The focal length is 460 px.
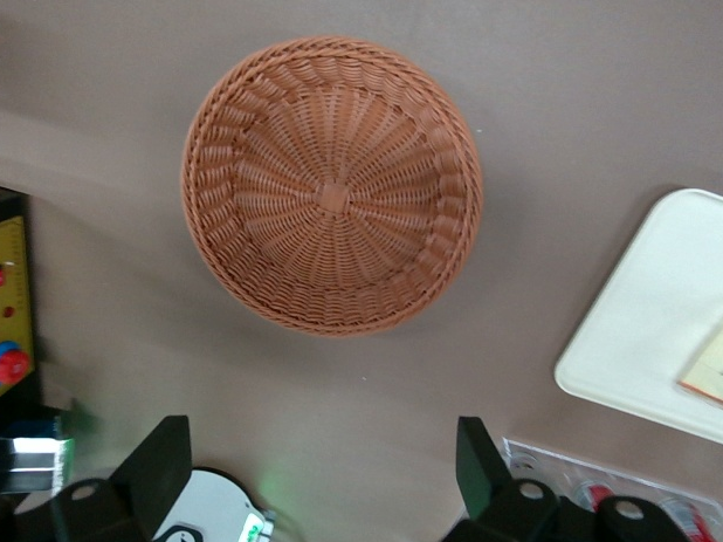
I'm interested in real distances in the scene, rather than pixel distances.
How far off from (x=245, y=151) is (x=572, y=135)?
0.330 metres

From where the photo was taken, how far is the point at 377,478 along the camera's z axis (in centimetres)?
65.3

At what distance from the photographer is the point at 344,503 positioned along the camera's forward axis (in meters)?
0.681

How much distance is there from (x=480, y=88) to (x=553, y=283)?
0.743 ft

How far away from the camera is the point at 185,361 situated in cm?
60.6

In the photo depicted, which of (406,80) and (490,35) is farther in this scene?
(490,35)

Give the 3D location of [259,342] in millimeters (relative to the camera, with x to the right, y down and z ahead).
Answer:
(-131, 92, 581)

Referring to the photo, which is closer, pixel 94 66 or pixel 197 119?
pixel 197 119

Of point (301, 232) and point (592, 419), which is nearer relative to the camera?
point (301, 232)

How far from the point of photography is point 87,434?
681 millimetres

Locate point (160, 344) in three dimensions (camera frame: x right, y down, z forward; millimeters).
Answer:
(-267, 98, 599)

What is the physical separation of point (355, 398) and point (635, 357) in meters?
0.346

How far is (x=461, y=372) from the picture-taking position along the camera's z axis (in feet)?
1.860

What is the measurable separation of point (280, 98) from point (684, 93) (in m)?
0.380

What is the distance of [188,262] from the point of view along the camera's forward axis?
54.6 cm

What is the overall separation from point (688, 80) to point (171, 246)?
559 millimetres

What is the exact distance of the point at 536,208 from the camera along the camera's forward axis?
0.477 m

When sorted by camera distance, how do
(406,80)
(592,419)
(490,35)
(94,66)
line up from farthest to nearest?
(592,419) → (94,66) → (490,35) → (406,80)

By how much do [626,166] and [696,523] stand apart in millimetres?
479

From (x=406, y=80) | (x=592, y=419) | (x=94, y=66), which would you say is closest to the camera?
(x=406, y=80)

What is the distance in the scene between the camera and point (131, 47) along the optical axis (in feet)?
1.496

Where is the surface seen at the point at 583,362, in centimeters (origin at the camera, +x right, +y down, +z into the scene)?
(26.5, 10.9, 53.9)

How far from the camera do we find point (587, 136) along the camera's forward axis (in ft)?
1.457
